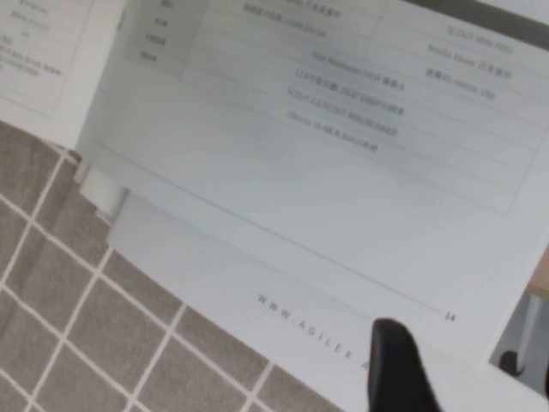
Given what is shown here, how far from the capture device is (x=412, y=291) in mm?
199

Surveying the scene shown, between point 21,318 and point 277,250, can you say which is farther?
point 21,318

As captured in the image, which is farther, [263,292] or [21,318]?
[21,318]

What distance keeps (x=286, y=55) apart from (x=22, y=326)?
0.655 feet

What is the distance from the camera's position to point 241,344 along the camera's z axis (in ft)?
0.788

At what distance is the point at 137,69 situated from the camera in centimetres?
24.5

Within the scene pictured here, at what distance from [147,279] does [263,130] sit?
0.097 m

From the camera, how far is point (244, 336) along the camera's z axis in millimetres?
224

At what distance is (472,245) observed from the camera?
190mm

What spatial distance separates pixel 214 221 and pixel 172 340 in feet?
0.222

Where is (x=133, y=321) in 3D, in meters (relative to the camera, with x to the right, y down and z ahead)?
(-0.069, 0.052, 0.259)

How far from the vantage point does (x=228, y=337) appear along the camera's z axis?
0.242 m

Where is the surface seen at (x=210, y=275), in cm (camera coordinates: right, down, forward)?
(-2.7, 2.6, 22.8)

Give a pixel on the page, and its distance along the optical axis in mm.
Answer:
[343, 172], 206 mm

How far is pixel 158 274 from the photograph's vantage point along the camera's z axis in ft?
0.778

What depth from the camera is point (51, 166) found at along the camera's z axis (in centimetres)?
27.5

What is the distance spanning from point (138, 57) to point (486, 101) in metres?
0.155

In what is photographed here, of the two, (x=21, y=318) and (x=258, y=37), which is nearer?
(x=258, y=37)
